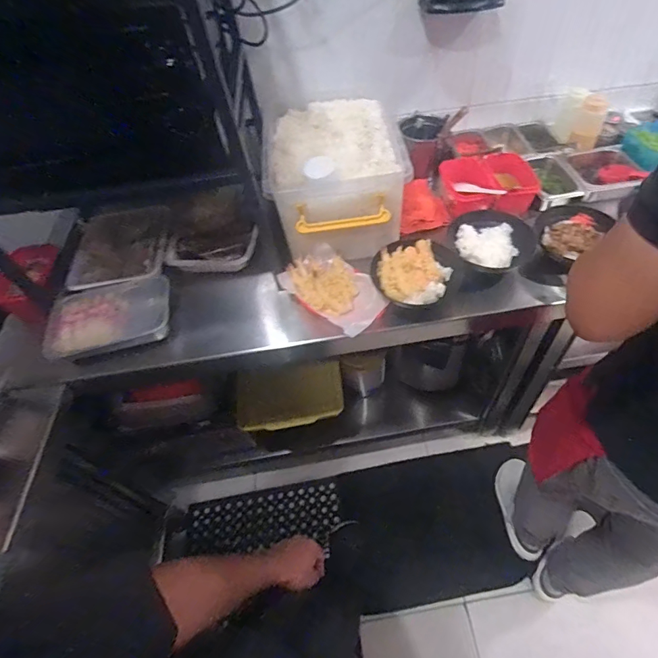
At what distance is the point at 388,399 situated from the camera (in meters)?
1.370

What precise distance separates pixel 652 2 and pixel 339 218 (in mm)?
915

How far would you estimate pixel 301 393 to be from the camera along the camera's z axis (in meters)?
1.263

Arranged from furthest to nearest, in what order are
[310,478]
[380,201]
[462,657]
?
[310,478]
[462,657]
[380,201]

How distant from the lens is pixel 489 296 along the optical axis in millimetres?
907

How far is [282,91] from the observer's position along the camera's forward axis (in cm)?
96.6

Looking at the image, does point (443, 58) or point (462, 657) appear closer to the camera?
point (443, 58)

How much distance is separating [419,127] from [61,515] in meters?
1.279

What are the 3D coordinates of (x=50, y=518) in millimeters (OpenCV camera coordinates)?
(-631, 429, 1032)

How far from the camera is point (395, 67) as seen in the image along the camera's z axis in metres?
0.998

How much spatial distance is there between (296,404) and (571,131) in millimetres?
1086

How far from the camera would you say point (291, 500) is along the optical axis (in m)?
1.443

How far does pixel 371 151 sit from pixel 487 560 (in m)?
1.288

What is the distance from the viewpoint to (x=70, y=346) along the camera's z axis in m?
0.895

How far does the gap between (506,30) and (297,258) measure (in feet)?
2.498

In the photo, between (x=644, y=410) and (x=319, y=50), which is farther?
(x=319, y=50)

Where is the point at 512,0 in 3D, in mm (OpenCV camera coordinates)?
(430, -768, 886)

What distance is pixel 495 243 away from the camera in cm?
86.8

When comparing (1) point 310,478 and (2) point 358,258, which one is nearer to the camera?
(2) point 358,258

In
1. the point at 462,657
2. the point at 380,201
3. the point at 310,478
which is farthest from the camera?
the point at 310,478

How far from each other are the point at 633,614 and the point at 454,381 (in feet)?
2.563

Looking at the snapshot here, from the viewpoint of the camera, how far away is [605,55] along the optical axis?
959 millimetres

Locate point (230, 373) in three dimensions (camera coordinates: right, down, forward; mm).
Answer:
(-266, 118, 1174)
